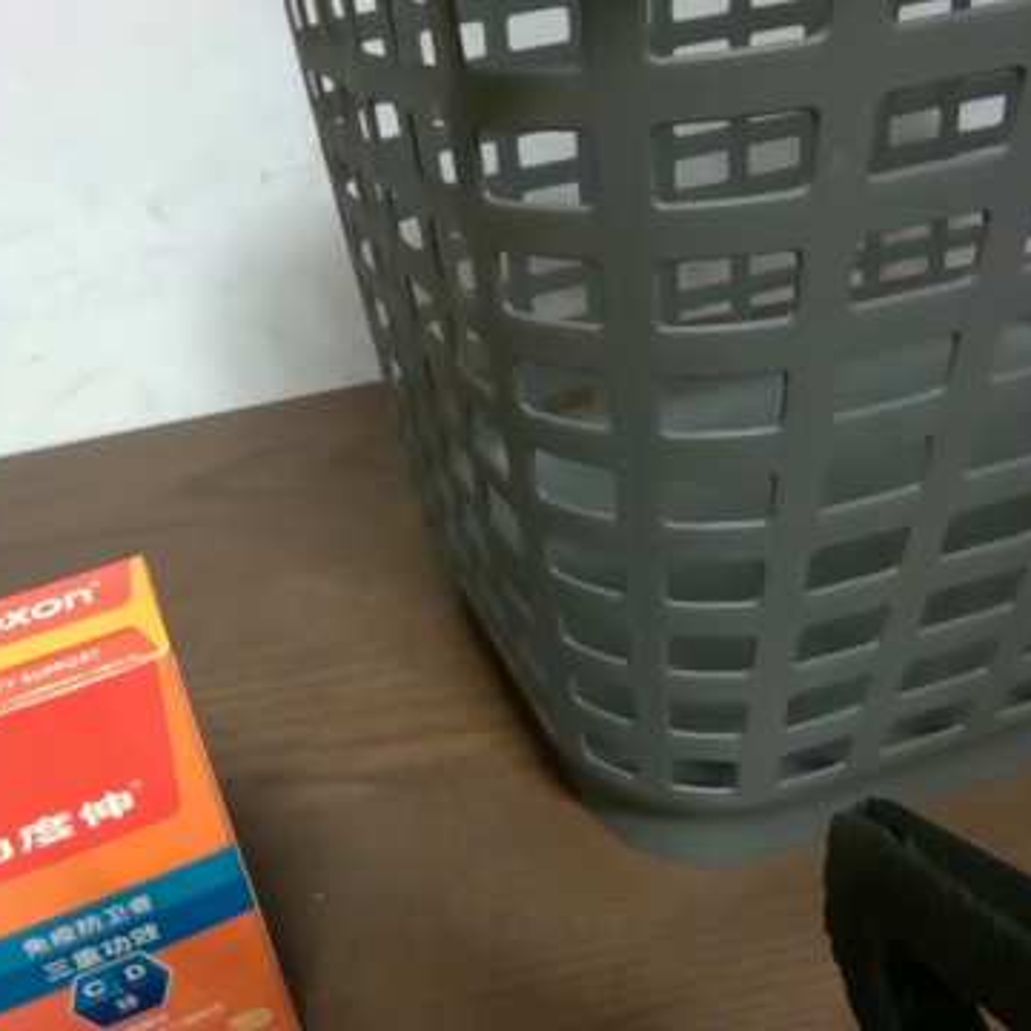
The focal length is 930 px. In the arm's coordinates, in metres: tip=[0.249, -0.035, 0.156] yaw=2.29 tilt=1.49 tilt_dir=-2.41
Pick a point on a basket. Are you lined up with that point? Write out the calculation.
Basket: pixel (817, 262)
Going straight down, the gripper lands: below the image
Offset right in the image ≈ 0.078 m
Offset up in the image ≈ 0.094 m
Image right, in the arm's axes = (cos(yaw), sin(yaw)) = (cos(2.29), sin(2.29)) = (-0.659, 0.752)
Image up, in the arm's axes = (-sin(yaw), cos(yaw)) = (-0.752, -0.659)
Move = offset right · image right + offset up · image up = 0.078 · (-0.659, 0.752) + 0.094 · (-0.752, -0.659) = (-0.122, -0.003) m
Target = tip + move = (0.249, -0.035) + (-0.122, -0.003) = (0.127, -0.038) m
Length of the move = √((-0.122)² + (-0.003)²) = 0.122 m
Lined up (within 0.02 m)? 0.122 ≥ 0.02, so no
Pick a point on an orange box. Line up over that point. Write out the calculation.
Orange box: pixel (10, 711)
Going straight down, the gripper lands: below the image
Offset right in the image ≈ -0.072 m
Offset up in the image ≈ 0.060 m
Image right, in the arm's axes = (cos(yaw), sin(yaw)) = (cos(2.29), sin(2.29)) = (-0.659, 0.752)
Image up, in the arm's axes = (-sin(yaw), cos(yaw)) = (-0.752, -0.659)
Move = offset right · image right + offset up · image up = -0.072 · (-0.659, 0.752) + 0.060 · (-0.752, -0.659) = (0.002, -0.094) m
Target = tip + move = (0.249, -0.035) + (0.002, -0.094) = (0.251, -0.129) m
Length of the move = √(0.002² + (-0.094)²) = 0.094 m
Lined up already (within 0.02 m)? 0.094 ≥ 0.02, so no
